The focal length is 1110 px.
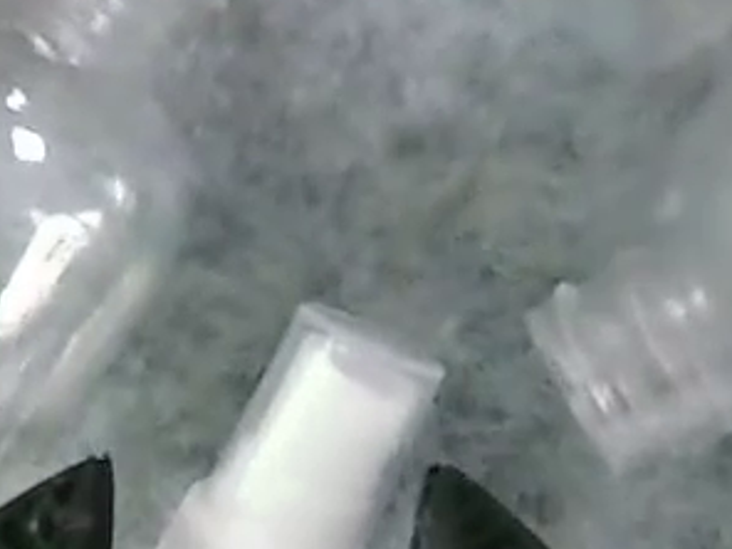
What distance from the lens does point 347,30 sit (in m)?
0.12

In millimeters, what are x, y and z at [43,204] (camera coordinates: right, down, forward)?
(-37, -8, 124)

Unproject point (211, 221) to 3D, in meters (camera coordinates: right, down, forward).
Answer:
(-0.017, -0.006, 0.126)

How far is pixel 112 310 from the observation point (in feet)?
0.42

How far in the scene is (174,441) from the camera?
13.0 centimetres

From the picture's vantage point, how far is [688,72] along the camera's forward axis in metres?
0.13

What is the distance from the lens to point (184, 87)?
12.3 centimetres

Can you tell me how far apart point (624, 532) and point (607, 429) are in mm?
13

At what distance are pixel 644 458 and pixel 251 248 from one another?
0.168ft

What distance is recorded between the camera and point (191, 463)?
0.13m

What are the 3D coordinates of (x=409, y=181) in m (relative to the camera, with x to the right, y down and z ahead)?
(0.005, -0.010, 0.126)

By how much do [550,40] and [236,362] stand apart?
0.05m

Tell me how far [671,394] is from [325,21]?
0.188 feet

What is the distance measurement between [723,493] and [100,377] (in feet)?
0.24

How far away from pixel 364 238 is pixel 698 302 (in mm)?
38

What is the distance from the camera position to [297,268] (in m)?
0.13

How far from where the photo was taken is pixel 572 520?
134 mm

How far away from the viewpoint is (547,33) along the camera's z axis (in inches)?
4.90
